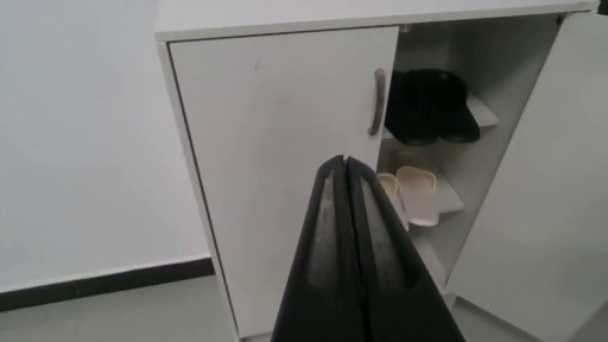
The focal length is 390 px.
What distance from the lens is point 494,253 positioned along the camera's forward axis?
0.839 m

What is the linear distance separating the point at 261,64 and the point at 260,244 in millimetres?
338

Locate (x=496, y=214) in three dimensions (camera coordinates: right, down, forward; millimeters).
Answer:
(396, 89, 783)

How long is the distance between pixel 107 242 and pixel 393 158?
798 millimetres

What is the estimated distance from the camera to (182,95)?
477mm

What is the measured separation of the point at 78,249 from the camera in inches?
41.12

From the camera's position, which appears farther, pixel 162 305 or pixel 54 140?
pixel 162 305

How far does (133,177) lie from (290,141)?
0.537m

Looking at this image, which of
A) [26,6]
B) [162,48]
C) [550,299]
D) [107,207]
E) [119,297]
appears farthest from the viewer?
[119,297]

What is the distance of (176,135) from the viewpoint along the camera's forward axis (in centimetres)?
88.4

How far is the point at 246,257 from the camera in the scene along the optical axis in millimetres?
708

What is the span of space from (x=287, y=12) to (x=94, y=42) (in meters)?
0.453

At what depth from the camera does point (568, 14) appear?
54.6 centimetres

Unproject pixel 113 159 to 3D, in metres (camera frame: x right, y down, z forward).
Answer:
(-0.431, -0.025, 0.889)

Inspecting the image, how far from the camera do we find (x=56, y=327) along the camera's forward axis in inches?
42.64

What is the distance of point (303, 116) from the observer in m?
0.540

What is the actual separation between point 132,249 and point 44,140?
389mm

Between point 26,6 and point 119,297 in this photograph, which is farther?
point 119,297

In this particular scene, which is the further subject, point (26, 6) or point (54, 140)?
point (54, 140)

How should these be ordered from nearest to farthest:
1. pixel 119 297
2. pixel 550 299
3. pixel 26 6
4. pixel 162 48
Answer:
pixel 162 48
pixel 26 6
pixel 550 299
pixel 119 297

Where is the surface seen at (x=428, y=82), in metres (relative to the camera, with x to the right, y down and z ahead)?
(0.248, -0.176, 0.778)

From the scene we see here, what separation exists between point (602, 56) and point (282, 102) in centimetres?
46.2

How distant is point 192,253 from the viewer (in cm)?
114.2
